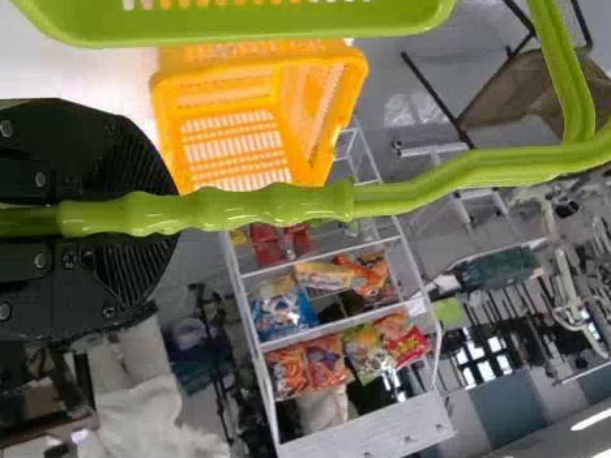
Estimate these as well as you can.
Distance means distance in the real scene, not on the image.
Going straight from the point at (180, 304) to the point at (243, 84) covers 3.4 metres.
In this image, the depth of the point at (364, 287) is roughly 2.2 metres.
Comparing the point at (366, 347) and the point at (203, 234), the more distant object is the point at (203, 234).
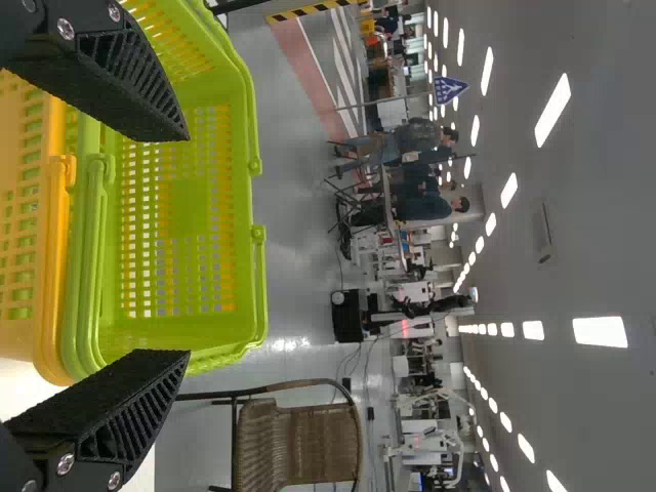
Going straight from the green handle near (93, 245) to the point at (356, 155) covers 5.6 metres.
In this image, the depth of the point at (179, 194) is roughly 0.5 metres.
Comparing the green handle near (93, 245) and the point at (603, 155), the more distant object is the point at (603, 155).
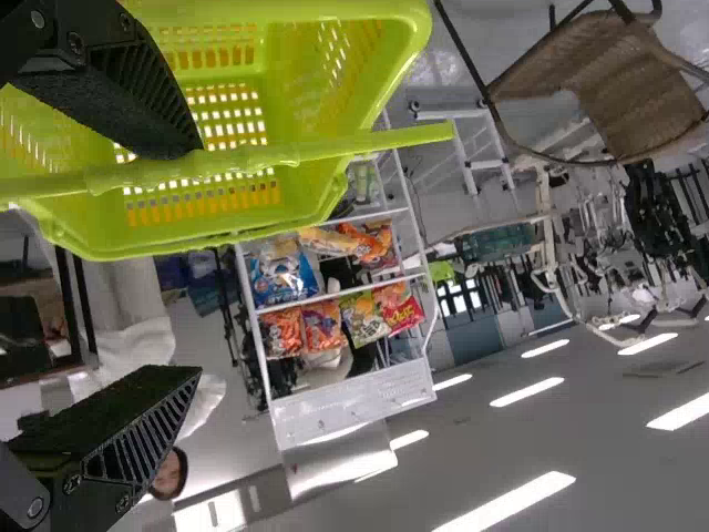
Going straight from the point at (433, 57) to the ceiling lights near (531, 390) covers 5.5 metres.
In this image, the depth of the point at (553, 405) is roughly 5.4 metres.
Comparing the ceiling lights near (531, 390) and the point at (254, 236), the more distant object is the ceiling lights near (531, 390).
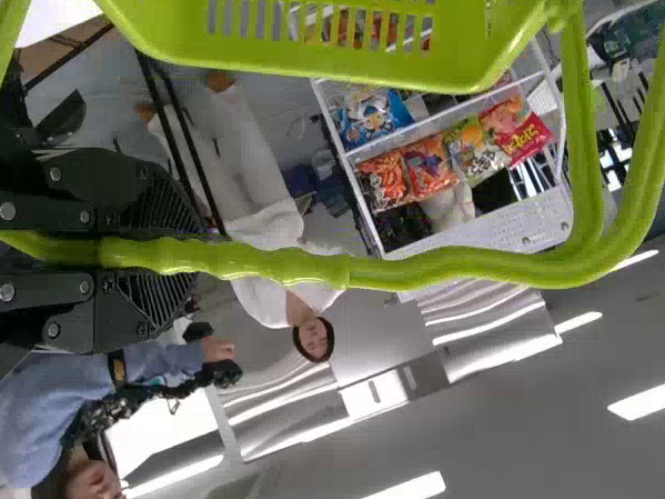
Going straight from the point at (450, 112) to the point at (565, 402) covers 2.8 metres.
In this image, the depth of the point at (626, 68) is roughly 1.7 metres.
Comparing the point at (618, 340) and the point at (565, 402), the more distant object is the point at (618, 340).
